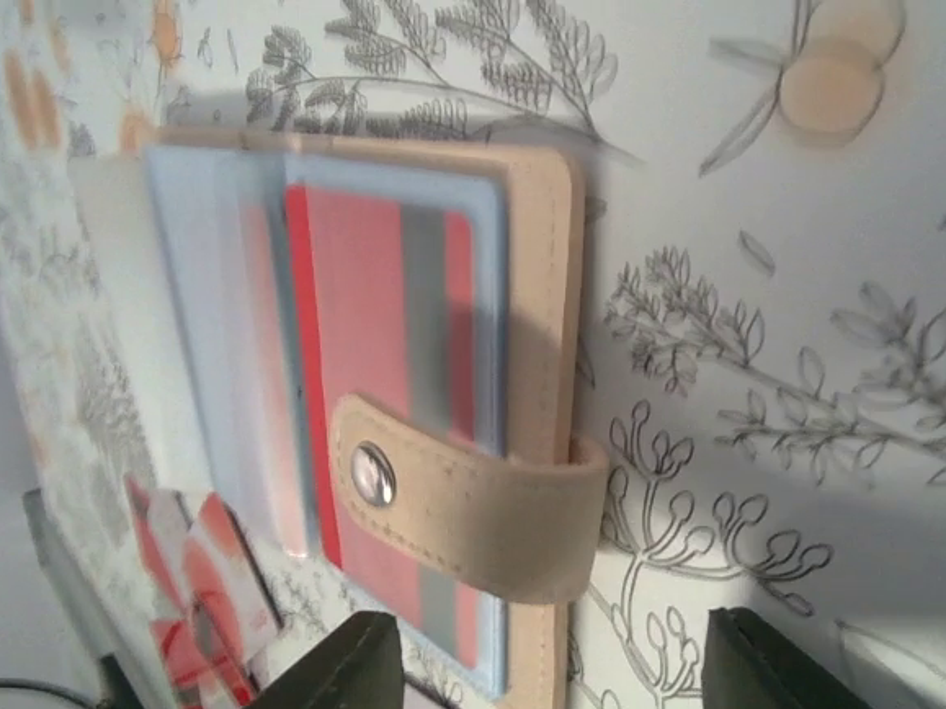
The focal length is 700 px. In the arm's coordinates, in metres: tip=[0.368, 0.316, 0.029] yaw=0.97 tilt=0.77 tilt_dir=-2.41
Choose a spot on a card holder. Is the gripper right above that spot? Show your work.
Card holder: pixel (494, 518)
Spot straight below the gripper: (641, 596)
Gap right in the picture ≈ -0.010 m
Gap up in the picture ≈ 0.017 m
Picture right, in the arm's axes = (cos(yaw), sin(yaw)) = (cos(0.97), sin(0.97)) = (0.565, 0.825)
Picture up, in the arm's axes = (-sin(yaw), cos(yaw)) = (-0.825, 0.565)
Move = gap right × picture right + gap up × picture up = -0.010 × (0.565, 0.825) + 0.017 × (-0.825, 0.565) = (-0.020, 0.001) m
New position = tip + move = (0.368, 0.316) + (-0.020, 0.001) = (0.348, 0.317) m
Distance to move = √((-0.020)² + 0.001²) = 0.02002 m
Lined up (within 0.02 m)? 0.02002 ≥ 0.02, so no
